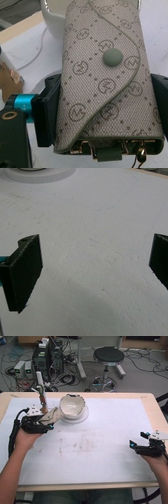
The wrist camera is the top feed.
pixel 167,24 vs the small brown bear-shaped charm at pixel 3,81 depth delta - 11.1 cm
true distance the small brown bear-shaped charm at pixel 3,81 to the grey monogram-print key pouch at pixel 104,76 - 14.3 cm
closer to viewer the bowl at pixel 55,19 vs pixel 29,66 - The bowl at pixel 55,19
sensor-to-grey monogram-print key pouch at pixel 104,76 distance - 7.7 cm
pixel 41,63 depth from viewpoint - 24.8 cm
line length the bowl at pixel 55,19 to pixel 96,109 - 14.9 cm
